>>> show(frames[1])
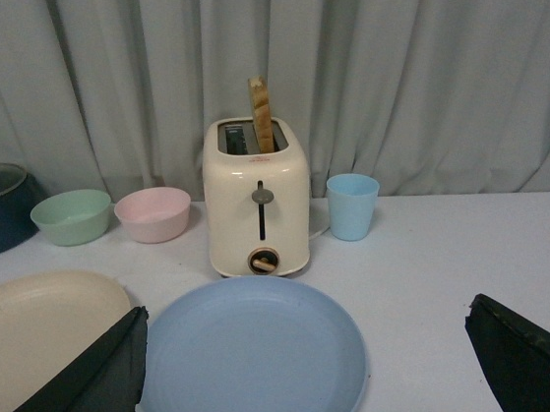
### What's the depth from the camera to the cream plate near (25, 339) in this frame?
42.0 cm.

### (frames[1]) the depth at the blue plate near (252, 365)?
39.3 cm.

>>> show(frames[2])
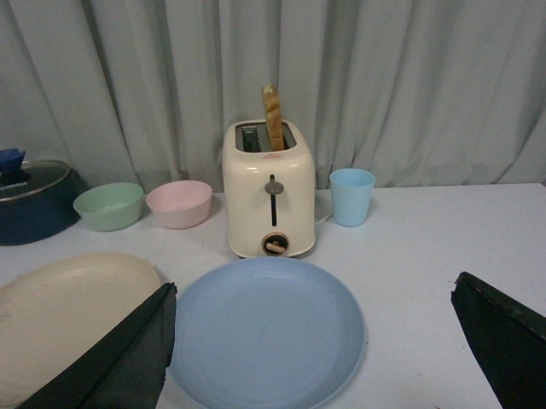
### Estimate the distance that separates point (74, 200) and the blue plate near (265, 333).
45.5 cm.

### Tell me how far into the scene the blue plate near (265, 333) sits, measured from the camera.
40.1 cm.

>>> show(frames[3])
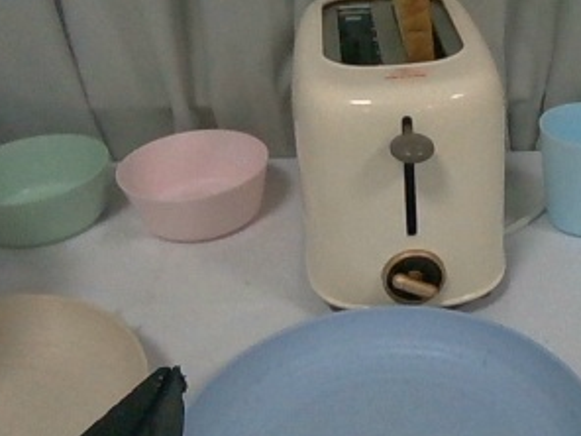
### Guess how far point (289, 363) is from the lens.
47.3 cm.

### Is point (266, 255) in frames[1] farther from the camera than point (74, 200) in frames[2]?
No.

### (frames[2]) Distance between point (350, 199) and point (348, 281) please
14.5 cm.

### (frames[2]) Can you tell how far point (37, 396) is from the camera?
6.2 cm.

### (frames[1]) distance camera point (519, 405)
8.3 cm.

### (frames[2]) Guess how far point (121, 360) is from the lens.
7.0 cm.

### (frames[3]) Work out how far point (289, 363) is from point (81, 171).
31.2 cm.

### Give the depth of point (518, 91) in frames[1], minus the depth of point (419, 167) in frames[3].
17.1 cm.

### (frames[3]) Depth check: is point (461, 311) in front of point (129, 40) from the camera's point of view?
Yes.

